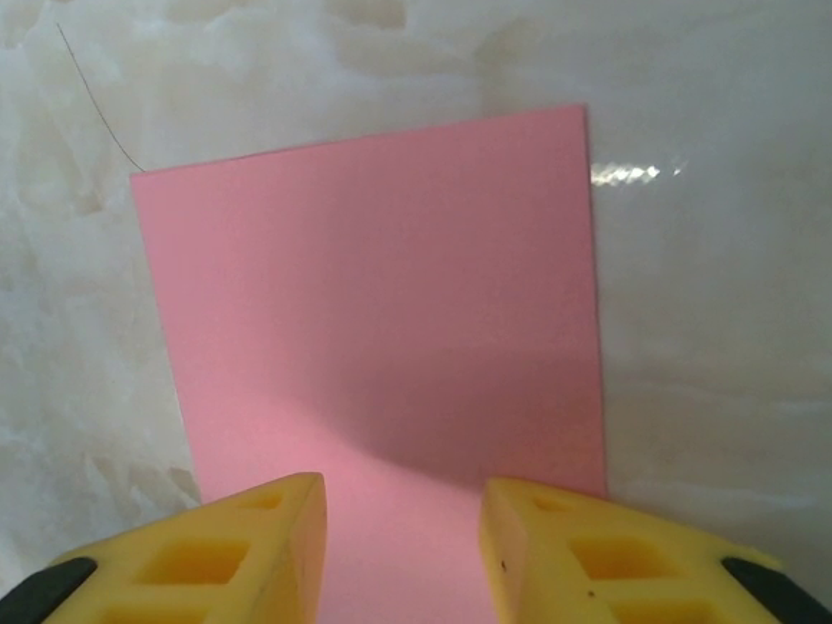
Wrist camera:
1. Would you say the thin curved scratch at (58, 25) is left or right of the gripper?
left
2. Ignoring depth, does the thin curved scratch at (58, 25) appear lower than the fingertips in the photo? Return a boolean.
false
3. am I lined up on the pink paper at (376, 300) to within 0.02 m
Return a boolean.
false
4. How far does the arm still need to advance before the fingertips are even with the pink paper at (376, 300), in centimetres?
1.3 cm
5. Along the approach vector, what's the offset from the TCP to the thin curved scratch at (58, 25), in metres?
0.061 m
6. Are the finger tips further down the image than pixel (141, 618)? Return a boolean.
false
